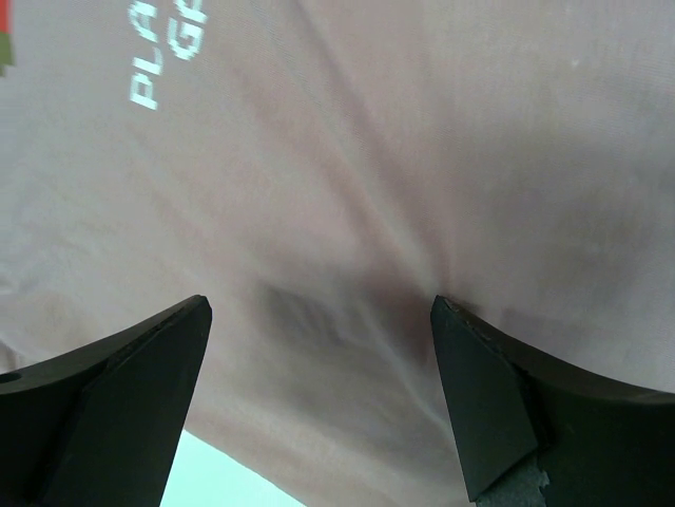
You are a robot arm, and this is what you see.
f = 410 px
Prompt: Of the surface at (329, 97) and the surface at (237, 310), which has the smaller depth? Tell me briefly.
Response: Going with the surface at (329, 97).

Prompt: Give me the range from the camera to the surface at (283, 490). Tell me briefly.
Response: Roughly 21.6 centimeters.

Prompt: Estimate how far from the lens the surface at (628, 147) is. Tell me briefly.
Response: About 11.9 centimeters.

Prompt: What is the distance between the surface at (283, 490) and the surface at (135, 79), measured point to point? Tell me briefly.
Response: I'd say 21.0 centimeters.

